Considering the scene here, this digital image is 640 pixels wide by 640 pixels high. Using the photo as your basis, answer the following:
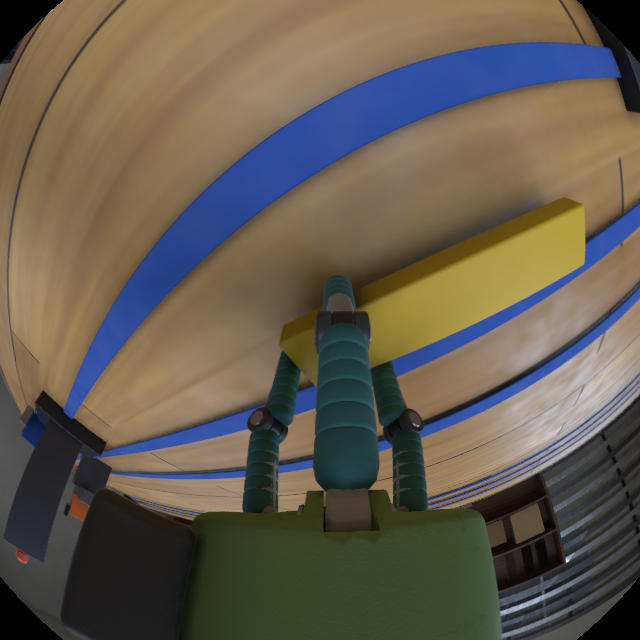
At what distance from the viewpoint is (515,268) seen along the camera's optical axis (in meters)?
0.093

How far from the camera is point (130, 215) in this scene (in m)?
0.112

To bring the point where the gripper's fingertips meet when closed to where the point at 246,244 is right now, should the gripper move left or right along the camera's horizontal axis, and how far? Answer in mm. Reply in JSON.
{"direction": "left", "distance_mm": 49}

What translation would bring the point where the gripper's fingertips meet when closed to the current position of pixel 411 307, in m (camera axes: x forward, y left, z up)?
(-0.021, -0.034, 0.021)

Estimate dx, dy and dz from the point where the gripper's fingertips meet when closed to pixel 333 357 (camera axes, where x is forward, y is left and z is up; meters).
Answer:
(-0.070, 0.005, 0.006)

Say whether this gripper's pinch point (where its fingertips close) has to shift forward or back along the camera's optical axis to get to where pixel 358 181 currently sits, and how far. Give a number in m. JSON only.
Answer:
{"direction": "back", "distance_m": 0.022}

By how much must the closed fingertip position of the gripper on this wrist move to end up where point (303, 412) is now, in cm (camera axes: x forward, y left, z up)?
(9.4, 2.4, -7.3)

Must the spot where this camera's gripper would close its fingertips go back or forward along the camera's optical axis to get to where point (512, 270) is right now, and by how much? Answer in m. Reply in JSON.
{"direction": "back", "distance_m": 0.036}

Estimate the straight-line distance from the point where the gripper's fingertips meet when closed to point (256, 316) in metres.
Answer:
0.060

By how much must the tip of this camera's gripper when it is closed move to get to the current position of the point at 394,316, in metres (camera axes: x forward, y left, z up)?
(-0.018, -0.026, 0.017)

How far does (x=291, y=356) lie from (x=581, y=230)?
18.2 cm

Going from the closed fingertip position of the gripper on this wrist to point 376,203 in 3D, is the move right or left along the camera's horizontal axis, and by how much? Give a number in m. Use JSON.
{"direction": "right", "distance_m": 0.020}

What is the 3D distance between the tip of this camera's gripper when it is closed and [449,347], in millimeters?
93

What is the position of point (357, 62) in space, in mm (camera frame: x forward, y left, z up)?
(69, -18, 120)

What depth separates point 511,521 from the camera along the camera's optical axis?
1.455m

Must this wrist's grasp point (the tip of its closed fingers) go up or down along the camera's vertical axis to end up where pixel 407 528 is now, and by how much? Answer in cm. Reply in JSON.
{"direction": "down", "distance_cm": 1.8}

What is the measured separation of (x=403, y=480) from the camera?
0.257 feet

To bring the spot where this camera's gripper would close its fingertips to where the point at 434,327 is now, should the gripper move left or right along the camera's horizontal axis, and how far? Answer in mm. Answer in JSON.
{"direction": "right", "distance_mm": 49}

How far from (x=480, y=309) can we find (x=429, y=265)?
37mm

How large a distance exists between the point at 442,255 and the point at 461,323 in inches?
1.44
